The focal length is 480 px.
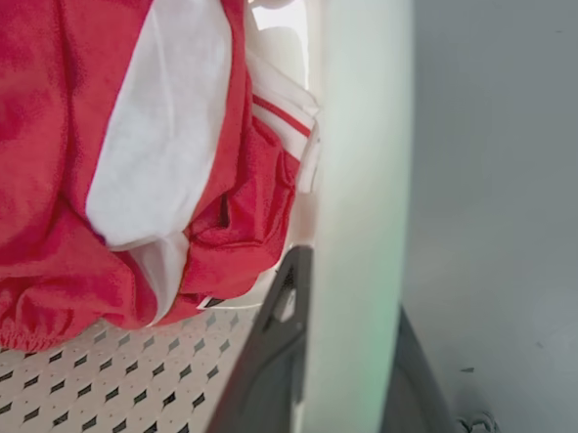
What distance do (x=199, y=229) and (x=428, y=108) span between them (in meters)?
0.26

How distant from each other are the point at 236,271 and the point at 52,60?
12.4 centimetres

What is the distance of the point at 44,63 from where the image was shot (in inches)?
8.09

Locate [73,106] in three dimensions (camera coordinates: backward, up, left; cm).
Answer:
(-21.7, 4.8, 9.3)

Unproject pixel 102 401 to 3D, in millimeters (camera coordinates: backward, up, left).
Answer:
(-237, -90, 90)

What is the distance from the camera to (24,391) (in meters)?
0.24

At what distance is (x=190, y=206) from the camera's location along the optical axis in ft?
0.76

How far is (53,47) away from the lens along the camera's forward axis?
207mm

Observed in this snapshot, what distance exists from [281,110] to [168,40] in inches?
2.34

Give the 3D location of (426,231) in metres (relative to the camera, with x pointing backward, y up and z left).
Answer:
(-0.438, -0.013, -0.127)

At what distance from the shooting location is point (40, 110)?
0.21m

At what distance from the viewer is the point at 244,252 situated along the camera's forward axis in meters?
0.25

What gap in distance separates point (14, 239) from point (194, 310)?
0.10m

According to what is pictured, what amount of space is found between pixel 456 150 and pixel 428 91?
5.7 cm

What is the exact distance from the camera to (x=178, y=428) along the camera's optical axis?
228mm

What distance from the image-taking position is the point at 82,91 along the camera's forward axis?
216 millimetres

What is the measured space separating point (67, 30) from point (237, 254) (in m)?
0.12

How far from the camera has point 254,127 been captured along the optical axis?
24.6 centimetres
